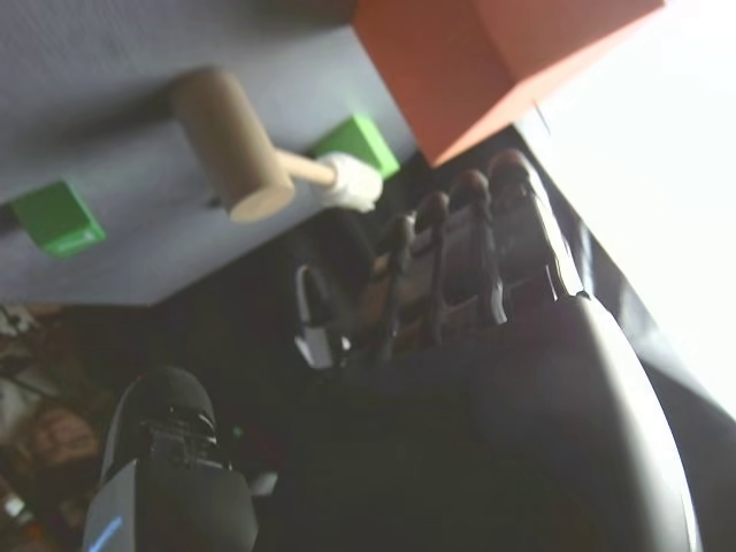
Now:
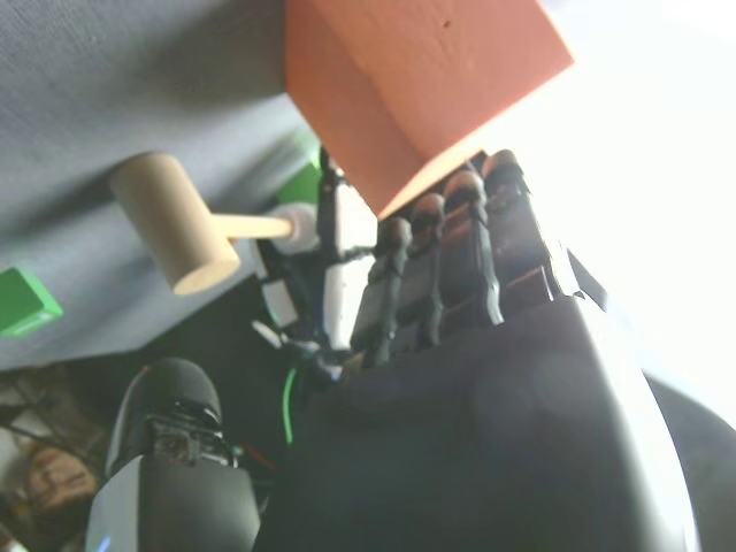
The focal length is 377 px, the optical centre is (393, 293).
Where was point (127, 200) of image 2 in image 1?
[186, 116]
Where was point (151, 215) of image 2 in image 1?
[213, 132]
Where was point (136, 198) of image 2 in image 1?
[198, 113]
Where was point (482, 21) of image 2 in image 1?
out of view
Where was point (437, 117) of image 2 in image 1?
[529, 41]
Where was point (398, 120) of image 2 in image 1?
[490, 39]
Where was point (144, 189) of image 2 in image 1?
[207, 104]
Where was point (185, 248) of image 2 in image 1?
[247, 169]
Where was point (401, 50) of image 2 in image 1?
out of view
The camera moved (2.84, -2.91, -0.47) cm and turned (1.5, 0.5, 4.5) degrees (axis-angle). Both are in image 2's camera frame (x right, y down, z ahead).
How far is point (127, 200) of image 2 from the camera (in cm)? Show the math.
In image 1: (186, 116)
Lens distortion: small
With the camera's turn undone = (186, 116) rotated by (-1.5, -0.5, -4.5) degrees = (171, 144)
Shift in y = 144 − 200 = -56 px
Pixels from centre = 144 − 293 = -149 px
Depth = (focal length × move down − pixels from centre × move ahead) ÷ shift = (377 × (-2.91) − (-149) × (-0.47)) ÷ (-56) = (-1097.07 − 70.03) ÷ (-56) = -1167.1 ÷ (-56) = 20.8 cm
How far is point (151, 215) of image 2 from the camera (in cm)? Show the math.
In image 1: (213, 132)
Lens distortion: small
With the camera's turn undone = (213, 132) rotated by (-1.5, -0.5, -4.5) degrees = (199, 157)
Shift in y = 157 − 215 = -58 px
Pixels from centre = 157 − 293 = -136 px
Depth = (focal length × move down − pixels from centre × move ahead) ÷ shift = (377 × (-2.91) − (-136) × (-0.47)) ÷ (-58) = (-1097.07 − 63.92) ÷ (-58) = -1160.99 ÷ (-58) = 20.0 cm
